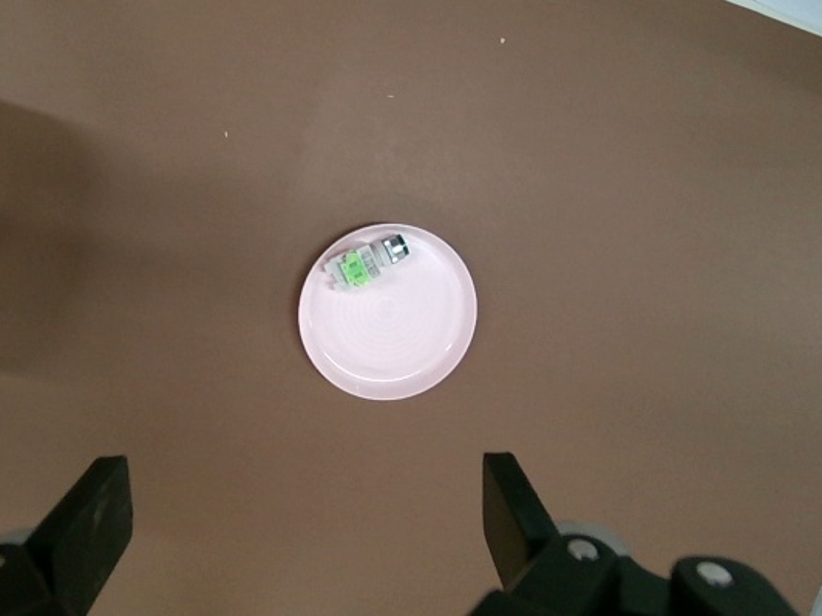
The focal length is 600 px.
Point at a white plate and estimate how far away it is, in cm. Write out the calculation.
Location: (385, 338)
Edges: (300, 311), (476, 311)
Span in pixels = 476 - 300 = 176 px
True span ≈ 18.4 cm
Distance = focal length · true span / span in pixels = 600 · 18.4 / 176 = 62.7 cm
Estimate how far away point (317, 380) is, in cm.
62.6
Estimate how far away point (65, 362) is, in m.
0.594
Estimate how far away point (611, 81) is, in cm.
62.2
